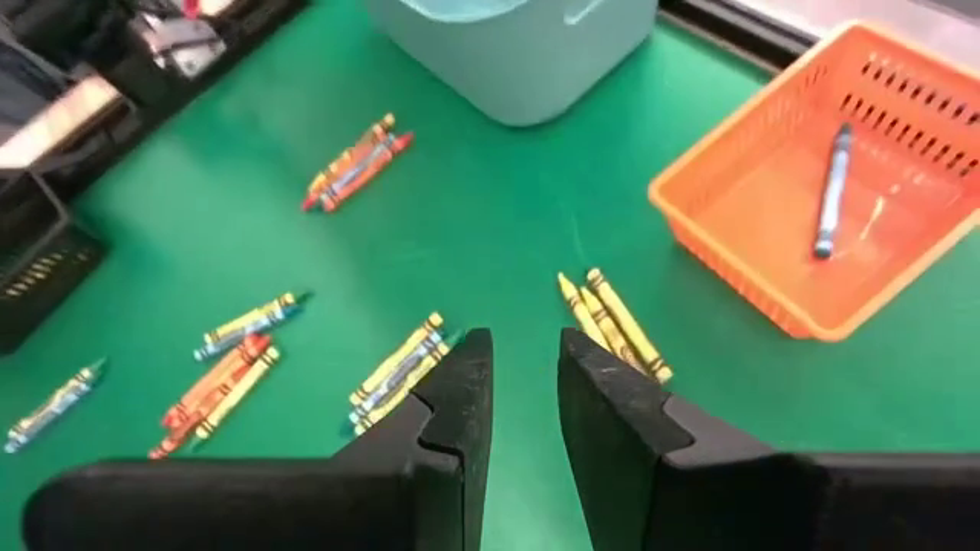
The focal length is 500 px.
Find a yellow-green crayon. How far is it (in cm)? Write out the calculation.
Position in the image: (434, 323)
Edges: (353, 403), (440, 316)
Size in the image = sqrt((440 - 353)^2 + (403 - 316)^2) = 123 px
True size: about 7.9 cm
Distance = focal length * true size / size in the image = 500 * 7.9 / 123 = 32.1 cm
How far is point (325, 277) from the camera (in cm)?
37.5
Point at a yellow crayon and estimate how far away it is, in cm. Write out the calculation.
Position in the image: (610, 303)
Edges: (588, 271), (665, 380)
Size in the image = sqrt((665 - 588)^2 + (380 - 271)^2) = 133 px
True size: about 7.7 cm
Distance = focal length * true size / size in the image = 500 * 7.7 / 133 = 28.9 cm
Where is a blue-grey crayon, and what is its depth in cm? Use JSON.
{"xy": [842, 143], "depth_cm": 29.0}
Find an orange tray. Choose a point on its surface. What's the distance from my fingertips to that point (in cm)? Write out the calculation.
Where the fingertips would meet: at (533, 357), depth: about 10.9 cm
Orange tray: at (737, 196), depth: about 30.2 cm
Forward = object depth - fingertip depth = 30.2 - 10.9 = 19.3 cm
Right of the fingertips: about 14.3 cm
Down from the fingertips: about -6.4 cm
Straight-line distance = sqrt(forward^2 + right^2 + down^2) = sqrt(19.3^2 + 14.3^2 + (-6.4)^2) = 24.9 cm
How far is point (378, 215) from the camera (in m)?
0.384
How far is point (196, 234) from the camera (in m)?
0.435
